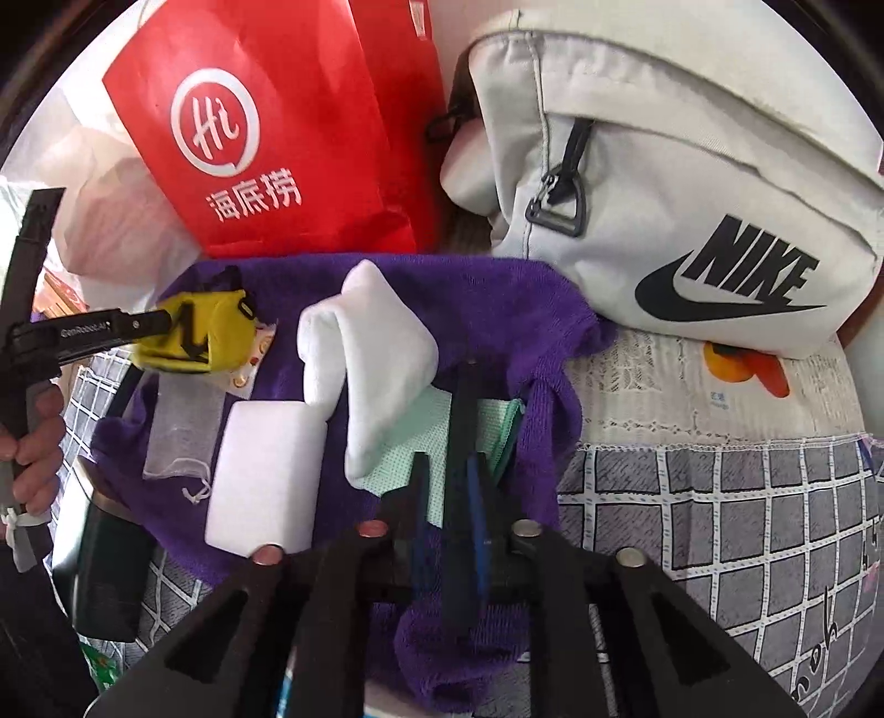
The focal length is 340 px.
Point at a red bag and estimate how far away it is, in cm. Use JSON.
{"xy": [277, 123], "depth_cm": 13.4}
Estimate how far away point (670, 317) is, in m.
0.165
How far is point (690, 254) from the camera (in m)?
0.131
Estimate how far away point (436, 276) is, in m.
0.196
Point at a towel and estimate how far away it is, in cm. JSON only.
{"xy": [363, 337], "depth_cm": 14.3}
